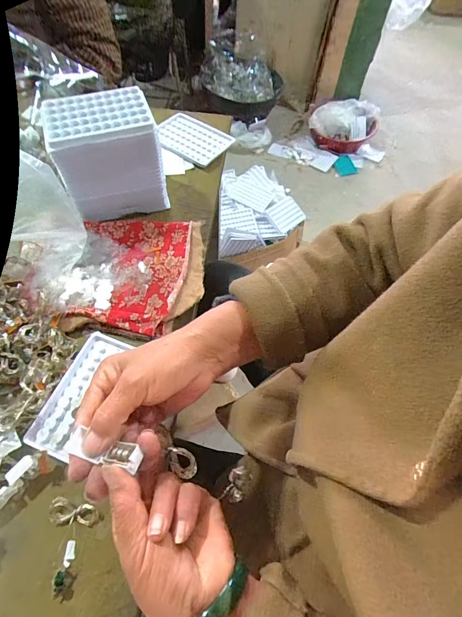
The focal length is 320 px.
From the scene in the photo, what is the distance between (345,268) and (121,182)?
1.040 feet

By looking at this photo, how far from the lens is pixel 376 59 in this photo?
5.392ft

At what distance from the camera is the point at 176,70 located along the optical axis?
5.277 feet

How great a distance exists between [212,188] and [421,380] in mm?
434

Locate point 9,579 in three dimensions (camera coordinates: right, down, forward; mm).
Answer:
(-190, 232, 279)

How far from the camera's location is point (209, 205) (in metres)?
0.503

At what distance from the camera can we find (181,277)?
417 millimetres

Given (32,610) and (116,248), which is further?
(116,248)

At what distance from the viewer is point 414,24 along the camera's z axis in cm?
164.6

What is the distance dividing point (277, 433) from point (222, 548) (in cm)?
15.9

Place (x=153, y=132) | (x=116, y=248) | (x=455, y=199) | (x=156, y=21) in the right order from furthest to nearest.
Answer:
(x=156, y=21) > (x=116, y=248) > (x=153, y=132) > (x=455, y=199)

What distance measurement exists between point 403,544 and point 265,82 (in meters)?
1.968

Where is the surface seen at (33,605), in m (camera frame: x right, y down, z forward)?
(-0.164, 0.246, 0.269)

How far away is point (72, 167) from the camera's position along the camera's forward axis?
398 mm

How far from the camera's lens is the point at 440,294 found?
7.14 inches

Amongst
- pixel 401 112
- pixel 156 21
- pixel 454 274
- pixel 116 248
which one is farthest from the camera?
pixel 401 112

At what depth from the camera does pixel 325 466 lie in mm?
213

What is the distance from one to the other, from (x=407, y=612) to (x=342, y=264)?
0.754 feet

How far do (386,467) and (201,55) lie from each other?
1.938 metres

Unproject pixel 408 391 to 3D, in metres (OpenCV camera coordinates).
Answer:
(0.106, 0.049, 0.194)

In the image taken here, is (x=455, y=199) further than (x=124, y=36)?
No

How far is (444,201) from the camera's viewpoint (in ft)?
0.761

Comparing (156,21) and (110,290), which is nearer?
(110,290)
